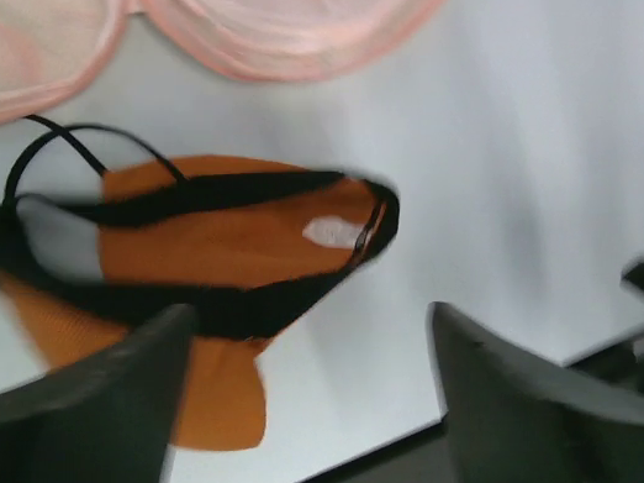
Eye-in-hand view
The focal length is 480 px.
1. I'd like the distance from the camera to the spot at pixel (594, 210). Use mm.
I'd say 311 mm.
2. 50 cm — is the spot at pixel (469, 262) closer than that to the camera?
Yes
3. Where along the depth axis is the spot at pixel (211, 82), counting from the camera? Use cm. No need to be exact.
It's 26 cm away.
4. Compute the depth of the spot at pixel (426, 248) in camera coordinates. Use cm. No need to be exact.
The camera is 29 cm from the spot at pixel (426, 248).
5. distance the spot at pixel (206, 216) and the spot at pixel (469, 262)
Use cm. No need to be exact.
approx 16 cm
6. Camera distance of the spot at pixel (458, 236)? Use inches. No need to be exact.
It's 12 in away.
